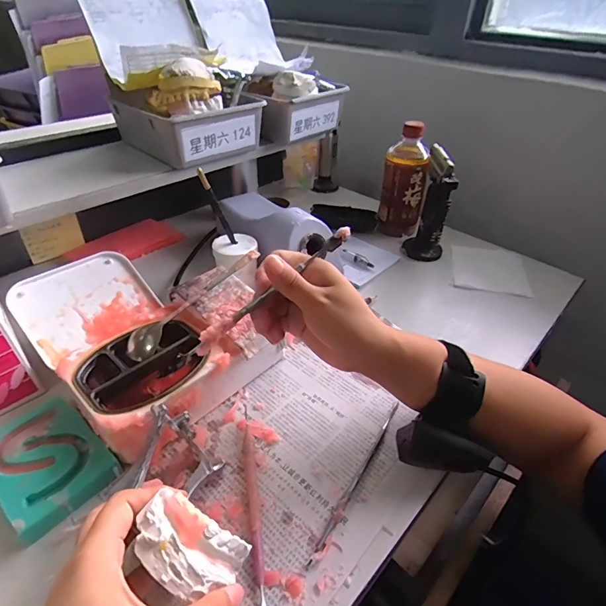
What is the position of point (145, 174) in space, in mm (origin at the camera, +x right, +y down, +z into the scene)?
(-198, -162, 494)

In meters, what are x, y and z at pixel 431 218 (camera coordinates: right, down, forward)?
(0.190, -0.125, 0.579)

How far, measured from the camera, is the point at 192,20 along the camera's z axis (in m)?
0.60

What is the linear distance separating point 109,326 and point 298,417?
0.724 ft

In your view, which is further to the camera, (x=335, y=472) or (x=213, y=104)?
(x=213, y=104)

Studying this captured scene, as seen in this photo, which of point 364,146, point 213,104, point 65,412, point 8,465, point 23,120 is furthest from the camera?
point 364,146

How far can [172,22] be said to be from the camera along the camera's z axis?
1.928ft

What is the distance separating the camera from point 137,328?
0.39 m

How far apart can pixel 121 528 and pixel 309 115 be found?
1.879ft

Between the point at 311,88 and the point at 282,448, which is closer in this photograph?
the point at 282,448

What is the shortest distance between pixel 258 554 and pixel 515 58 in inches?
39.47

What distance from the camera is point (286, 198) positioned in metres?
0.78

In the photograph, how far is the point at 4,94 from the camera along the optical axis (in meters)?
0.78

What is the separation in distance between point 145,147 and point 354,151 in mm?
902

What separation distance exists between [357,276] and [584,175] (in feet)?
1.71

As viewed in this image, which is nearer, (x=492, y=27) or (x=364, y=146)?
(x=492, y=27)

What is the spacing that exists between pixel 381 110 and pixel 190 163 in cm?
76.6

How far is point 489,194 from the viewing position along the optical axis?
78.6 centimetres

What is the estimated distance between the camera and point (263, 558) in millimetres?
280

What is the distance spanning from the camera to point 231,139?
52.8cm

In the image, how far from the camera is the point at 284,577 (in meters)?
0.27

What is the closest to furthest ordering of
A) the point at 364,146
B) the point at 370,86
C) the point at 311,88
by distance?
1. the point at 311,88
2. the point at 370,86
3. the point at 364,146

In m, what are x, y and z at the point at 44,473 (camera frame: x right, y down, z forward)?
(-0.205, 0.135, 0.310)
